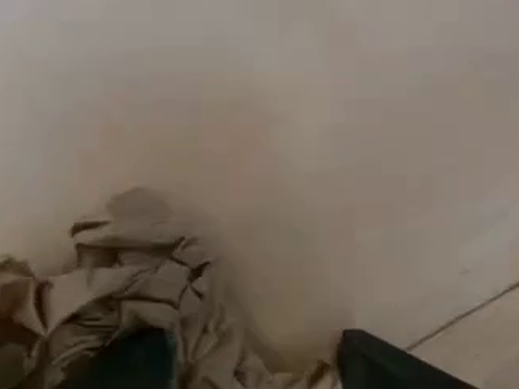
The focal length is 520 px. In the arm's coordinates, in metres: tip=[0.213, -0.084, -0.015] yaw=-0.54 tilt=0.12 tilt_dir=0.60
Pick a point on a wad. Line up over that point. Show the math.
Wad: pixel (116, 316)
Going straight down, the gripper lands at: (254, 353)
Offset right in the image ≈ -0.027 m
Offset up in the image ≈ 0.012 m
Image right, in the arm's axes = (cos(yaw), sin(yaw)) = (cos(-0.54), sin(-0.54)) = (0.858, -0.514)
Image up, in the arm's axes = (-sin(yaw), cos(yaw)) = (0.514, 0.858)
Move = offset right × image right + offset up × image up = -0.027 × (0.858, -0.514) + 0.012 × (0.514, 0.858) = (-0.017, 0.024) m
Target = tip + move = (0.213, -0.084) + (-0.017, 0.024) = (0.196, -0.060) m
Distance to move = √((-0.017)² + 0.024²) = 0.029 m
Lined up already (within 0.02 m)? 0.029 ≥ 0.02, so no
